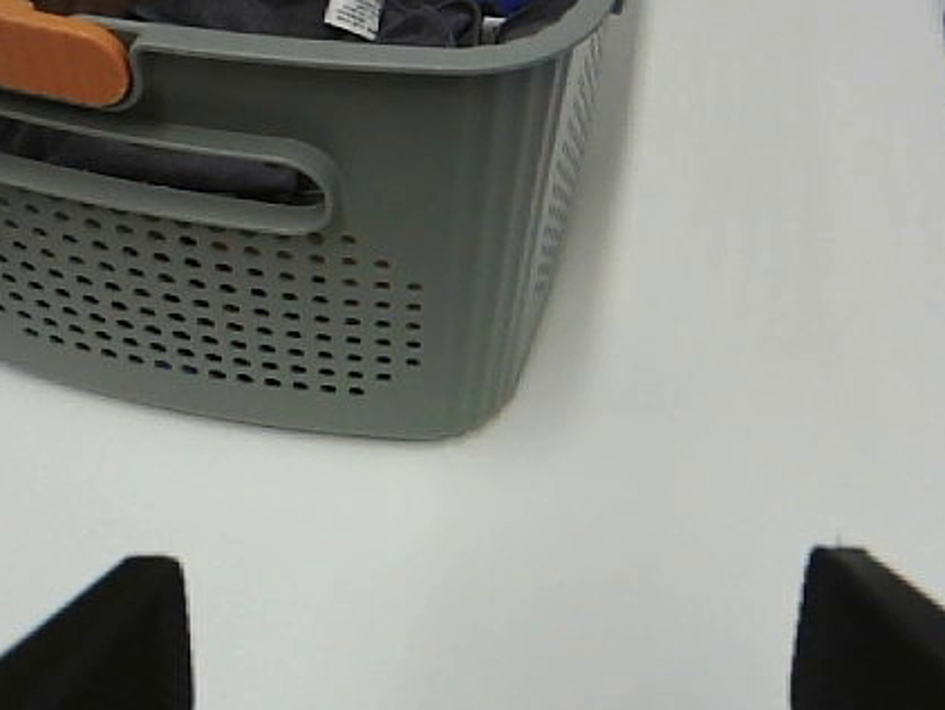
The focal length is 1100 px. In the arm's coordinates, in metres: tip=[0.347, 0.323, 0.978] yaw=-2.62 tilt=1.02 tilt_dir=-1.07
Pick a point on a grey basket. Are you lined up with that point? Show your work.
Grey basket: pixel (274, 234)
Spot straight below the gripper: below the image
Gap right in the image ≈ -0.057 m
Gap up in the image ≈ 0.180 m
Image right, in the arm's axes = (cos(yaw), sin(yaw)) = (cos(-2.62), sin(-2.62)) = (-0.867, -0.498)
Image up, in the arm's axes = (-sin(yaw), cos(yaw)) = (0.498, -0.867)
Move = gap right × image right + gap up × image up = -0.057 × (-0.867, -0.498) + 0.180 × (0.498, -0.867) = (0.139, -0.128) m
New position = tip + move = (0.347, 0.323) + (0.139, -0.128) = (0.486, 0.195) m
Length of the move = √(0.139² + (-0.128)²) = 0.189 m
Lined up (within 0.02 m)? 0.189 ≥ 0.02, so no
